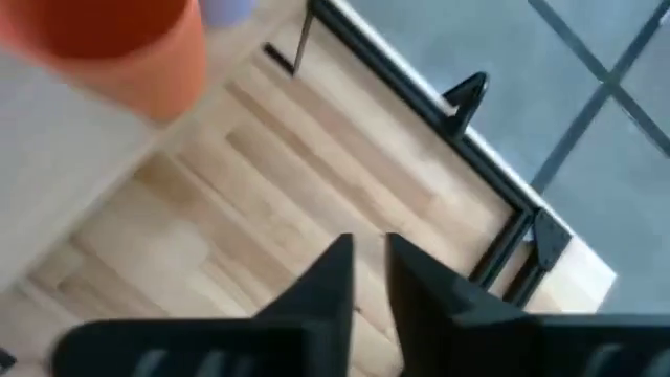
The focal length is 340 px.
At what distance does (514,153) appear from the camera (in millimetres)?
1493

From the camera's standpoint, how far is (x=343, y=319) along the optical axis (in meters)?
0.063

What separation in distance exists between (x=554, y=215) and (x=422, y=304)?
18.22 inches

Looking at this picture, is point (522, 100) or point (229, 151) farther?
point (522, 100)

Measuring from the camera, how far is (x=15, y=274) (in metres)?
0.198

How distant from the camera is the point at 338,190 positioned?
39.6cm

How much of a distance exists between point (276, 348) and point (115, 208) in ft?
1.240

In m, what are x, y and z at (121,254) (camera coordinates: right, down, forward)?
(-0.221, 0.066, 0.339)

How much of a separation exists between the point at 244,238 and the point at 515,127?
4.847ft

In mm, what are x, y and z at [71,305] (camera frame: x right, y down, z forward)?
(-261, 112, 325)

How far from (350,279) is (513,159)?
5.274ft

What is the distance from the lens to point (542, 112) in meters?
1.554

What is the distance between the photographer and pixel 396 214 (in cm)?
40.9

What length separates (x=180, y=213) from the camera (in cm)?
35.5

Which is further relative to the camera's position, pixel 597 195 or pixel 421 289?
pixel 597 195

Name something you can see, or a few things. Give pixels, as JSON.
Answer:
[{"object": "orange tumbler", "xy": [115, 42]}]

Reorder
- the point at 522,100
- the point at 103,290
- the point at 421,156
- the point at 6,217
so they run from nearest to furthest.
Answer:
the point at 6,217
the point at 103,290
the point at 421,156
the point at 522,100

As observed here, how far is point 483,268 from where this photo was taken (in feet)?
1.389
